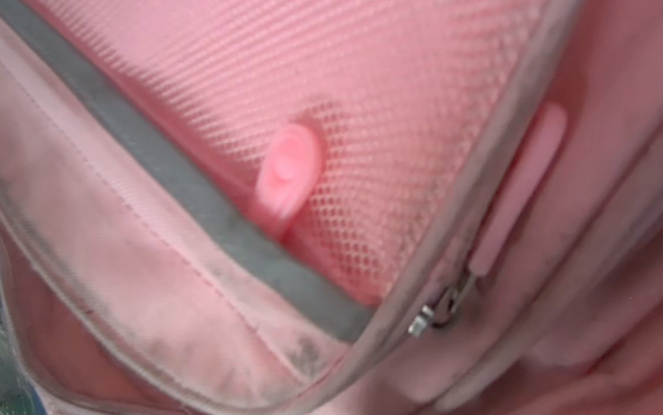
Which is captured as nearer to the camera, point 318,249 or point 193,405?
point 318,249

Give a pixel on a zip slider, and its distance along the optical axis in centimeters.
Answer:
(442, 311), 6.9 centimeters

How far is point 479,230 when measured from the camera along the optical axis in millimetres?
63

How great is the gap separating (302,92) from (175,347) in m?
0.07

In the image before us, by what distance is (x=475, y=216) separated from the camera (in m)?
0.06

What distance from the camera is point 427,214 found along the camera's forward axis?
0.206 ft

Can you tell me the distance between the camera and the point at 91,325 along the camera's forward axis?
0.402 ft

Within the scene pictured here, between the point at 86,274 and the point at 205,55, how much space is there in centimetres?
7.2

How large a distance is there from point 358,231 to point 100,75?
93 mm

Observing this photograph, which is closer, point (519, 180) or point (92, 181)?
point (519, 180)

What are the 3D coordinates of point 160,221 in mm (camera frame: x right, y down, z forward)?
(-41, 4, 104)

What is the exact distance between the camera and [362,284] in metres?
0.07

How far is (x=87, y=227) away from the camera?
0.13 meters

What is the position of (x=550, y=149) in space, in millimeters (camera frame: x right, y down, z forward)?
(35, -9, 57)

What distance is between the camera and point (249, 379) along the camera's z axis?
9.0 cm

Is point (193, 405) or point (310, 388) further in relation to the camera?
point (193, 405)

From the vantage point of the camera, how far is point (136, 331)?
0.11 m

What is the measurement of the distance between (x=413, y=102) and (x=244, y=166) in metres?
0.04
